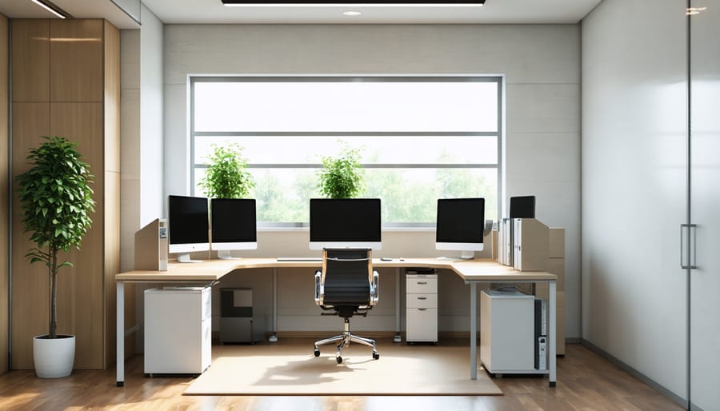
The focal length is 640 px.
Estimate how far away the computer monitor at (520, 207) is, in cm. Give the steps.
Edge pixels: (509, 207), (535, 207)
True size ≈ 23.1 cm
Apparent size = 535 − 509 = 26 px
Distance from the camera = focal length × true size ÷ apparent size = 640 × 23.1 ÷ 26 = 568.6 cm
